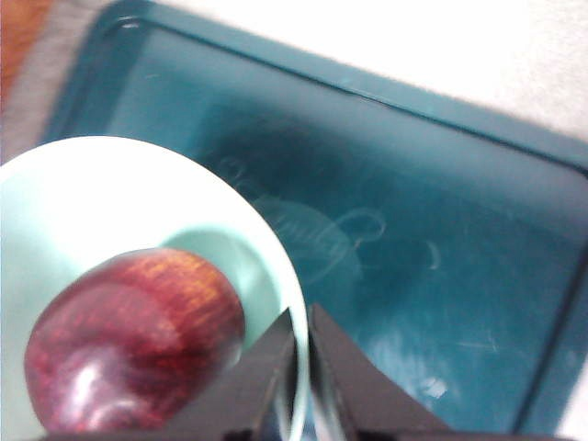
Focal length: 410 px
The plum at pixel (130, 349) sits ten centimetres from the camera.
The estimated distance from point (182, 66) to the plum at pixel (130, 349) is fifteen centimetres.
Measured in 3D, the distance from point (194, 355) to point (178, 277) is two centimetres.
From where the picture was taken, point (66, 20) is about twenty-two centimetres away.
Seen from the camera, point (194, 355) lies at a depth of eleven centimetres.
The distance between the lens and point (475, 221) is seventeen centimetres.
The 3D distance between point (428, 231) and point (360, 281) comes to four centimetres.
